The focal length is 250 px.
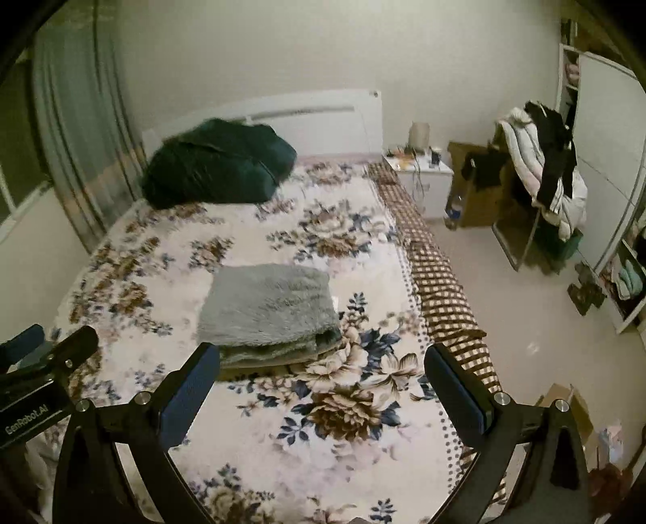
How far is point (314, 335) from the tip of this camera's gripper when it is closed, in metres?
0.495

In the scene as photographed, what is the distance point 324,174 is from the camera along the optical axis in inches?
55.24

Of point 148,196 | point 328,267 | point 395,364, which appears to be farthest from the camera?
point 148,196

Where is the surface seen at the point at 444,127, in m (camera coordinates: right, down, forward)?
(0.957, -1.166, 1.565)

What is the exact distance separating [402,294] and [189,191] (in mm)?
1204

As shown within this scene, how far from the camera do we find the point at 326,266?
87.6cm

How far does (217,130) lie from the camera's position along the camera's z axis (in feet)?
4.176

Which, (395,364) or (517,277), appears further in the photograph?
(517,277)

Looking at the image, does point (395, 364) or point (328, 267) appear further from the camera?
point (328, 267)

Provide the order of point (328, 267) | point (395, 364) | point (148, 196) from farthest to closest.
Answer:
1. point (148, 196)
2. point (328, 267)
3. point (395, 364)

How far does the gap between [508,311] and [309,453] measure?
1.471m

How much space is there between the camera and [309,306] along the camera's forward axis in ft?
2.116

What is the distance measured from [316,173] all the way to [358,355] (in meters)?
1.142

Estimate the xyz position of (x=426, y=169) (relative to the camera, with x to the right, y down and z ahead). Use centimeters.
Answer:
(70.6, -72.4, 151.7)

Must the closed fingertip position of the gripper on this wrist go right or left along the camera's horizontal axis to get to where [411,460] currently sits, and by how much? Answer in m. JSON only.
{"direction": "right", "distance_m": 0.197}

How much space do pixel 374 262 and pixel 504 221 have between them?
1718 mm

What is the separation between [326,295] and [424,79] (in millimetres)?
1768

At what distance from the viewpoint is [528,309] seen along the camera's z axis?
1.249 metres

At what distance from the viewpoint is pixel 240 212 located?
1159 millimetres

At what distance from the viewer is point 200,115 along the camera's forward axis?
56.57 inches

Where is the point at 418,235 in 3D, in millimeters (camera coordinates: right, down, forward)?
(391, -161, 975)

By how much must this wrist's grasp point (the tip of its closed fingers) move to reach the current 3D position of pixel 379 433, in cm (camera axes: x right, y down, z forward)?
(12.7, 33.1, 35.0)

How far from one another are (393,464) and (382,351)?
0.995 ft

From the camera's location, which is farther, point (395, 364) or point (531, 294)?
point (531, 294)

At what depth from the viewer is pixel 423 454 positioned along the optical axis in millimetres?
428

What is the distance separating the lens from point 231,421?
0.520 meters

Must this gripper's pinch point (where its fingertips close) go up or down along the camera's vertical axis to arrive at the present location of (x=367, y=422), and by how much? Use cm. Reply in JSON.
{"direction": "down", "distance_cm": 31.0}
